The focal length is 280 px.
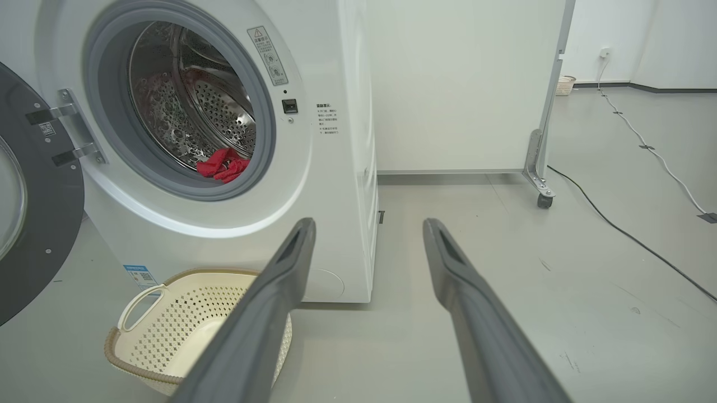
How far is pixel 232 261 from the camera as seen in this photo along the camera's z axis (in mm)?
567

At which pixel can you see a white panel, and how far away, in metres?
(448, 84), 0.873 metres

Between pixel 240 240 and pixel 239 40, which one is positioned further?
pixel 240 240

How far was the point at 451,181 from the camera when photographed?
110.7 cm

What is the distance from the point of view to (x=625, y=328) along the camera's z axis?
1.754ft

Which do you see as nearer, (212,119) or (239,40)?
(239,40)

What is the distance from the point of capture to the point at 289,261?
0.080m

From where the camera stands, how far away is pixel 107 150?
477 mm

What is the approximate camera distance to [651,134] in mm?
1378

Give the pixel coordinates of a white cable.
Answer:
(675, 178)

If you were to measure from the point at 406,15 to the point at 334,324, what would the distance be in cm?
84.8

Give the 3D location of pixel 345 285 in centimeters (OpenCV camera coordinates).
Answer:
(-2.3, 17.8, 57.4)

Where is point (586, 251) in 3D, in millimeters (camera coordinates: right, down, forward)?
(629, 139, 733)

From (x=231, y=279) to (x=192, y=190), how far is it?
19.8 centimetres

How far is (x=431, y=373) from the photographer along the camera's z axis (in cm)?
49.4

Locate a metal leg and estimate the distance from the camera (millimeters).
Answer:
(533, 157), 959 millimeters

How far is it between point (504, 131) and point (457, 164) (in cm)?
18.9

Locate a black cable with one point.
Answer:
(664,260)

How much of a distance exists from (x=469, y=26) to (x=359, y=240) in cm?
71.3

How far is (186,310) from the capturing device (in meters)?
0.578
